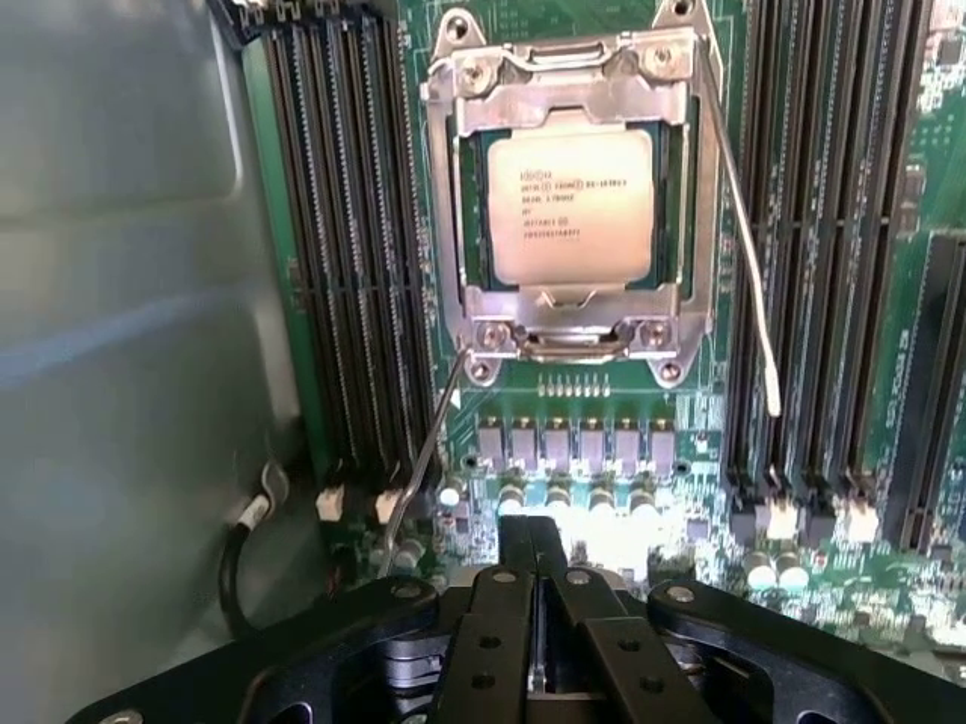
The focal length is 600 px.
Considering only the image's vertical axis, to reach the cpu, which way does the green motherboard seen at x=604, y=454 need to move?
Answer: Up
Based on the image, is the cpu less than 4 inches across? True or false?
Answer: True
